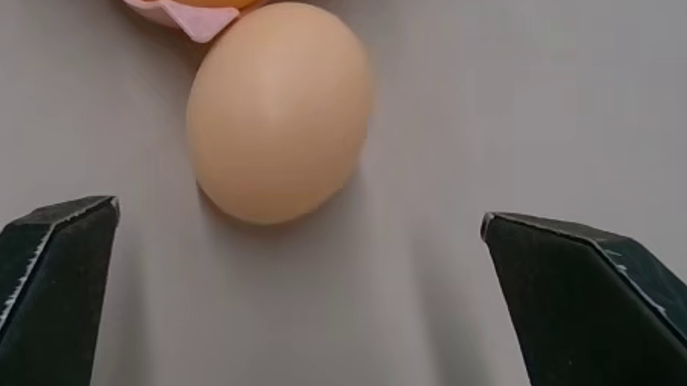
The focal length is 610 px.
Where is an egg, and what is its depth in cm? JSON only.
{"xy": [280, 97], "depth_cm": 11.5}
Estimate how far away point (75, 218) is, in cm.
8.2
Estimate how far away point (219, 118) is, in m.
0.118
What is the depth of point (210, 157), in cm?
12.0
